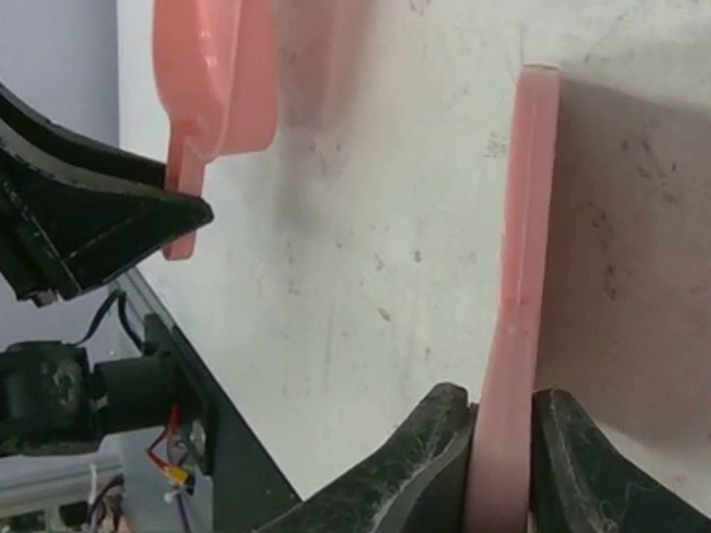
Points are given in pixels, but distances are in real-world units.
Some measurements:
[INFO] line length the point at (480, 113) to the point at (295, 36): 18.8 centimetres
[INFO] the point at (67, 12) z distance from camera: 89.5 centimetres
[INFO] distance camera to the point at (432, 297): 34.8 centimetres
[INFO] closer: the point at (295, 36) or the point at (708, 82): The point at (708, 82)
